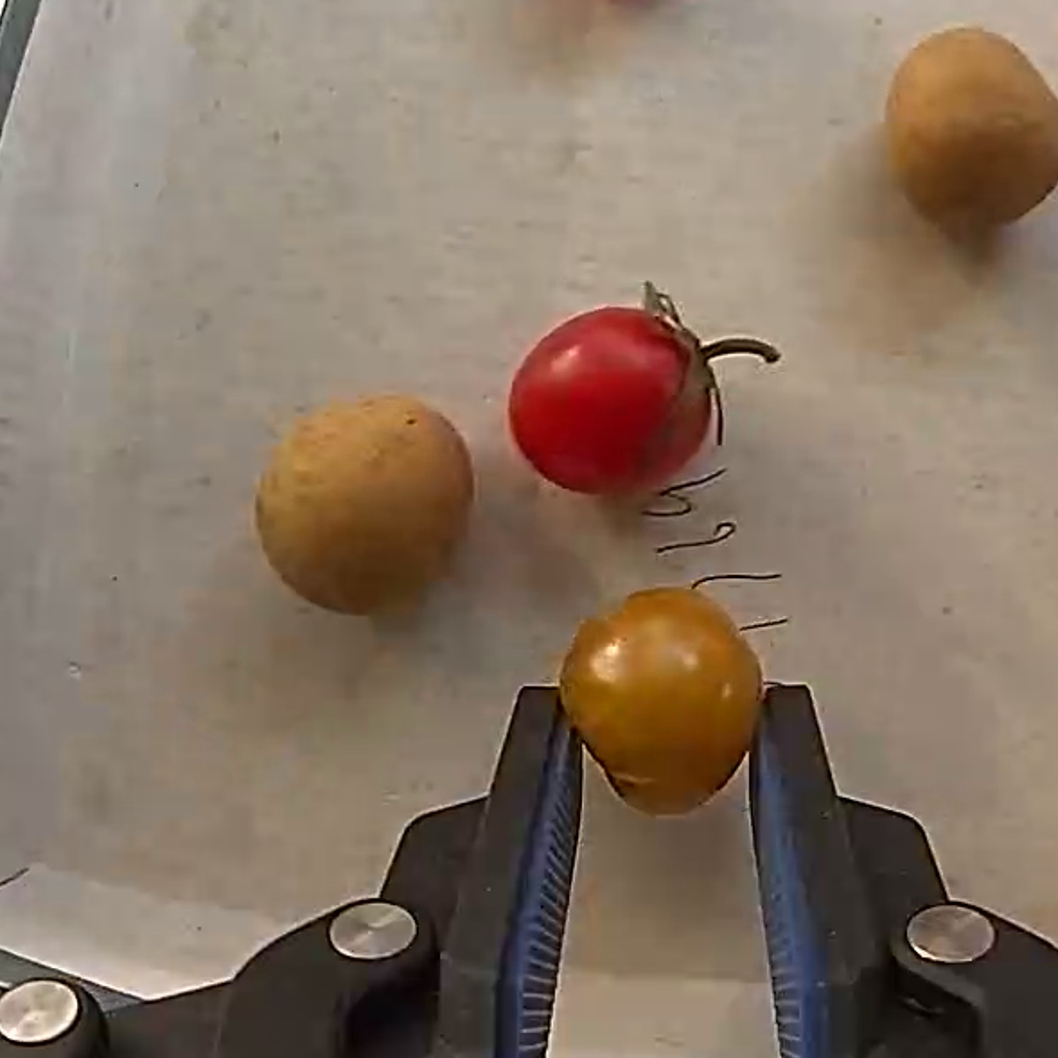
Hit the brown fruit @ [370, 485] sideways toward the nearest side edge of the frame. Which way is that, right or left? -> left
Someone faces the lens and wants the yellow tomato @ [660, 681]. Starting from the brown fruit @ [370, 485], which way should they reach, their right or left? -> left
